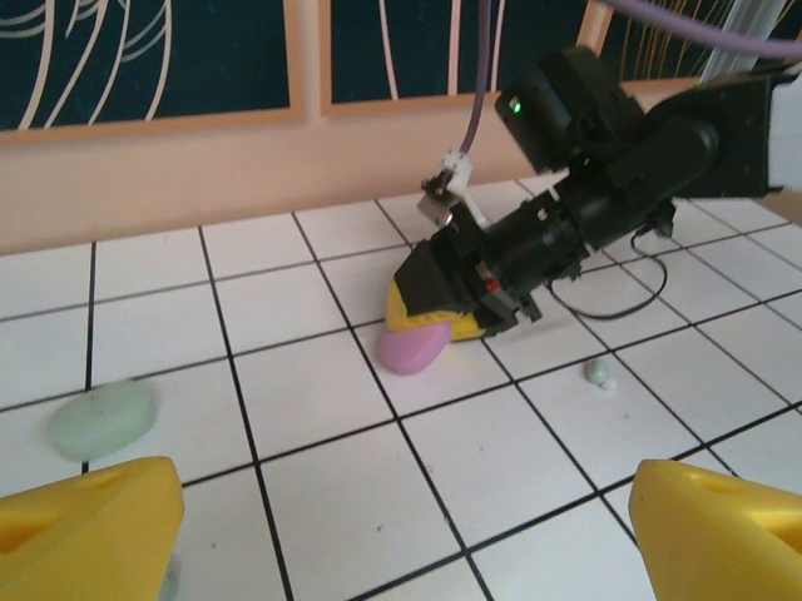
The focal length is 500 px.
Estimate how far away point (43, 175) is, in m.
0.44
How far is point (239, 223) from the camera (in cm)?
53.1
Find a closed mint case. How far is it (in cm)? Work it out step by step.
Position in the image: (103, 416)
Opposite edges: (91, 389), (118, 451)
Size in pixels = √((118 − 91)² + (451 − 389)²) = 68 px
Actual size ≈ 4.4 cm
Depth = focal length × actual size ÷ size in pixels = 500 × 4.4 ÷ 68 = 32.4 cm
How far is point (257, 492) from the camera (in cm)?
30.4
